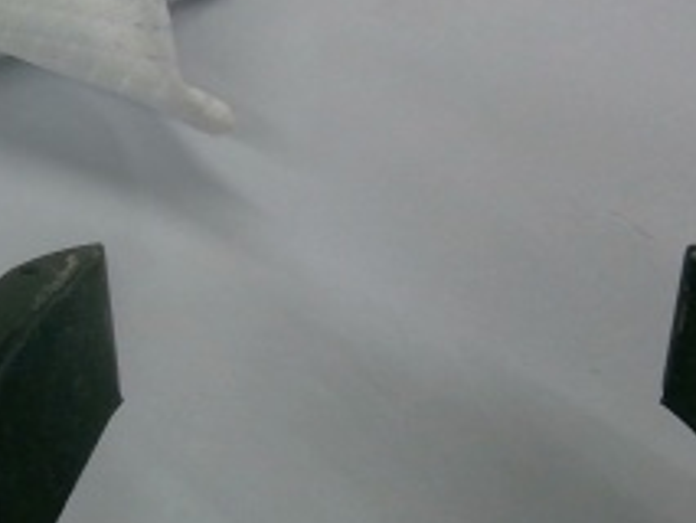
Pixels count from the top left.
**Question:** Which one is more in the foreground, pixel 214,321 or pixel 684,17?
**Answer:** pixel 214,321

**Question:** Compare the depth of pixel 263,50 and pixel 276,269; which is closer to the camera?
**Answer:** pixel 276,269

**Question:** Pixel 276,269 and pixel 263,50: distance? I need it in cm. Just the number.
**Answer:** 6.6

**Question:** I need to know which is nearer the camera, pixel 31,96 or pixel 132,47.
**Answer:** pixel 132,47

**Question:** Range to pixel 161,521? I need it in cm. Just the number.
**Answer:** 12.4

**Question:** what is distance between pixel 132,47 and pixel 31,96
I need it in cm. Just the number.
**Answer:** 5.5

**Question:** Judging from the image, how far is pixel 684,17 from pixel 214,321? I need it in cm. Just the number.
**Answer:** 13.9

